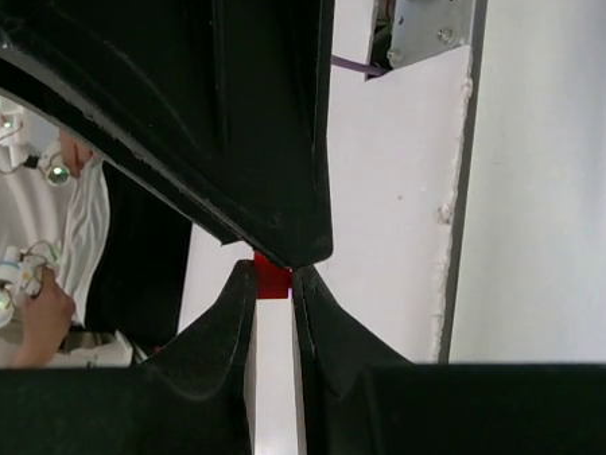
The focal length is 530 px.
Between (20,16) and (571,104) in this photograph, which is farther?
(571,104)

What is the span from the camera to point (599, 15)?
0.951ft

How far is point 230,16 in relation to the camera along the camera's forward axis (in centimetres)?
10.0

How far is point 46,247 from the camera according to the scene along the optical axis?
109.8 cm

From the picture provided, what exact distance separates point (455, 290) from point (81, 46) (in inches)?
12.51

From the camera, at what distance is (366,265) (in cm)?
44.5

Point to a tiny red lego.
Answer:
[272,272]

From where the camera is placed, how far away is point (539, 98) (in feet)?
1.048

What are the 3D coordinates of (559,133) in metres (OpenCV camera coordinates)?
(0.147, -0.054, 0.304)

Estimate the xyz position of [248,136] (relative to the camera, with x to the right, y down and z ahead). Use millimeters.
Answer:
(-11, -18, 105)

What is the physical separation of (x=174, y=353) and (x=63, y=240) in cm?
113.3

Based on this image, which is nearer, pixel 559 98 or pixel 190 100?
pixel 190 100

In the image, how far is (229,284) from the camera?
12.5 cm

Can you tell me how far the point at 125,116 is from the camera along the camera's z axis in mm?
90

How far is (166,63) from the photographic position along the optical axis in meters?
0.094

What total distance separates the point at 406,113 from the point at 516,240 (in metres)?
0.147

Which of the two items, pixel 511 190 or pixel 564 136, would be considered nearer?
pixel 564 136

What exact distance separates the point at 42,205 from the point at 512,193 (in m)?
1.012
